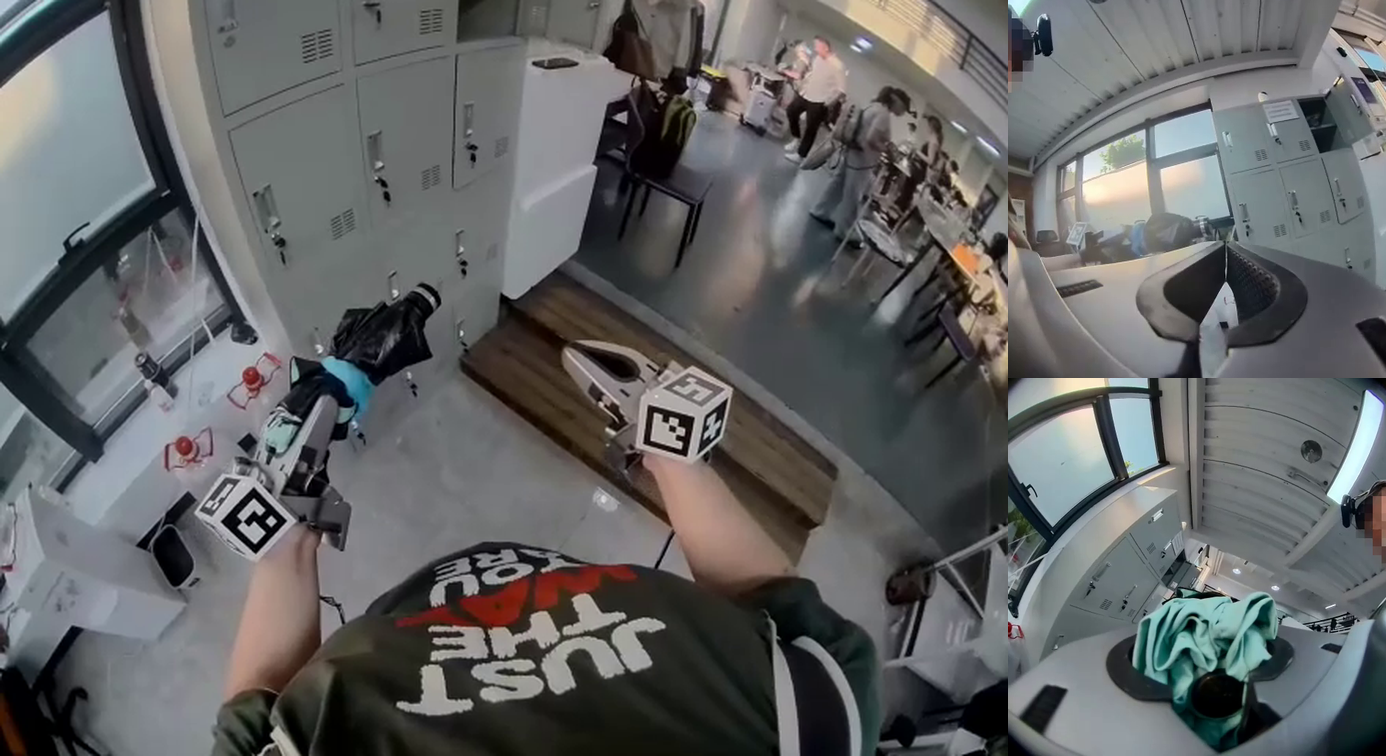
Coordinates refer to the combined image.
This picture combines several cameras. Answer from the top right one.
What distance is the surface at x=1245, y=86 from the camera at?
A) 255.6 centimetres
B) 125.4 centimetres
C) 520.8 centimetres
B)

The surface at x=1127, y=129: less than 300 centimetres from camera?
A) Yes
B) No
A)

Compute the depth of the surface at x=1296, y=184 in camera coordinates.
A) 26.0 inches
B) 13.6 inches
A)

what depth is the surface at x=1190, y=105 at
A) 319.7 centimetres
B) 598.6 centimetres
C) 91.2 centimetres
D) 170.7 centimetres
D)

